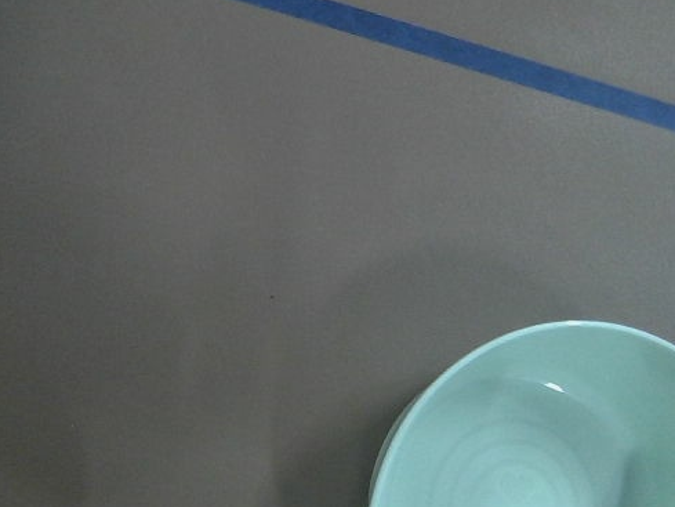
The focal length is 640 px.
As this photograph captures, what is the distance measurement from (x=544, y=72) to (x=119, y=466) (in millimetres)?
195

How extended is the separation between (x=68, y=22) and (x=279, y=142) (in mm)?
79

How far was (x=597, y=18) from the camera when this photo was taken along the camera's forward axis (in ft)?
0.796

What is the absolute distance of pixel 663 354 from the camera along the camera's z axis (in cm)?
18.5

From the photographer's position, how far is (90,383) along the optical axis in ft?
0.631

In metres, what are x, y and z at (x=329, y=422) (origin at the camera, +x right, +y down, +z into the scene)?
(-0.003, 0.054, 0.204)

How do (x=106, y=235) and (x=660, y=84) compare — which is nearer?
(x=106, y=235)

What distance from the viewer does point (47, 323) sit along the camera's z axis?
0.193 metres

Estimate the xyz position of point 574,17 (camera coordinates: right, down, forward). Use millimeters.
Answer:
(86, -85, 241)

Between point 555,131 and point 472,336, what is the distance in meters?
0.079

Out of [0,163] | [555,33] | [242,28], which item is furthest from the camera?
[555,33]

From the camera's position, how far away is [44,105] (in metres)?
0.204

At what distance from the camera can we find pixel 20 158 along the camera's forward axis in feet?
0.655

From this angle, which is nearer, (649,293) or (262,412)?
(262,412)

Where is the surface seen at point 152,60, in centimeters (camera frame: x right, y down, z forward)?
(-6.1, -6.3, 21.2)

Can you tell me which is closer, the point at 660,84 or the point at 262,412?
the point at 262,412

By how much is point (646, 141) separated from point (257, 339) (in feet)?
0.511

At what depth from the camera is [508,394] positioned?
0.673 ft

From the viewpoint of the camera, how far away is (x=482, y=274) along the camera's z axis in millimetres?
220

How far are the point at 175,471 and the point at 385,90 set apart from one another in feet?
0.469

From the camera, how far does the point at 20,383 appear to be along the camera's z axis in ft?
0.619

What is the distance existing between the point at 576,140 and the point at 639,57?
42 mm

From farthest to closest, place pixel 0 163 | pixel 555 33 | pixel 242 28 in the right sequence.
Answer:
pixel 555 33
pixel 242 28
pixel 0 163
